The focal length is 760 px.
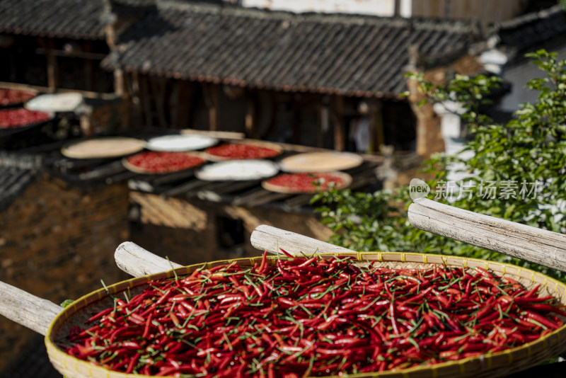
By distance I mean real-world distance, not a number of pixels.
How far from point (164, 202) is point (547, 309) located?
39.0 ft

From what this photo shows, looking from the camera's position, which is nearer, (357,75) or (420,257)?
(420,257)

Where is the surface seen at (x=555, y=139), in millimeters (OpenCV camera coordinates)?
(2023, -365, 5645)

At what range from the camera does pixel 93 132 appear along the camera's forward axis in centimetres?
1605

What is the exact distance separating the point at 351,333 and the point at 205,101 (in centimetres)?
1439

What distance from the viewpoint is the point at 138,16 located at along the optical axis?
17.6 metres

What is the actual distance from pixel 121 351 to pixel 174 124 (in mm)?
14432

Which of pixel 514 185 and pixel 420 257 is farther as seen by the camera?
pixel 514 185

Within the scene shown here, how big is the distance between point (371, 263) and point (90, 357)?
4.91 feet

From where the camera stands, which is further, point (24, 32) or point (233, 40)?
point (24, 32)

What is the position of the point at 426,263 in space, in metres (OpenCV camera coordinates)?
(0.73, 0.38, 3.88)

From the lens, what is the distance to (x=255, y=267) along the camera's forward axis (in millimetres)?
3822

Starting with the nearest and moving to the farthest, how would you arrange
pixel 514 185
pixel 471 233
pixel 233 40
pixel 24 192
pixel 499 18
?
pixel 471 233 → pixel 514 185 → pixel 24 192 → pixel 233 40 → pixel 499 18

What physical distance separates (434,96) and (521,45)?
5.41 metres

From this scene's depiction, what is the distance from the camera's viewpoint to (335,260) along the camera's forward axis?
381cm

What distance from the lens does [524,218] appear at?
547 centimetres

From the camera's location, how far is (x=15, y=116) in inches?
670

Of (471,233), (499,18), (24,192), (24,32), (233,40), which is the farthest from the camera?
(499,18)

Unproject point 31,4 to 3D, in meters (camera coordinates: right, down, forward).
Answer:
(-6.61, -4.85, 20.02)

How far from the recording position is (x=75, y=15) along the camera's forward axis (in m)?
19.0

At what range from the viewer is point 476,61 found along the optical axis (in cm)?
1315

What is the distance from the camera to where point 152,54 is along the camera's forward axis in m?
16.4

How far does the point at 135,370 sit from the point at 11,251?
9.81 m
